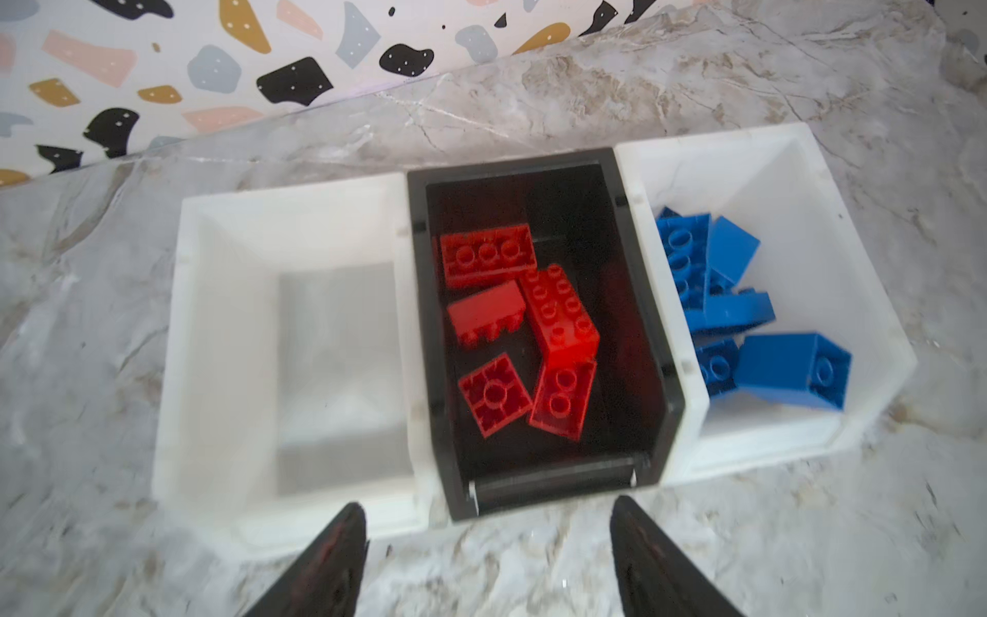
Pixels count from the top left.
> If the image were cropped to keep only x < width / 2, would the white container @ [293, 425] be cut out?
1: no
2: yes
1
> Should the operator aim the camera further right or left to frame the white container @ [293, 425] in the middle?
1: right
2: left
2
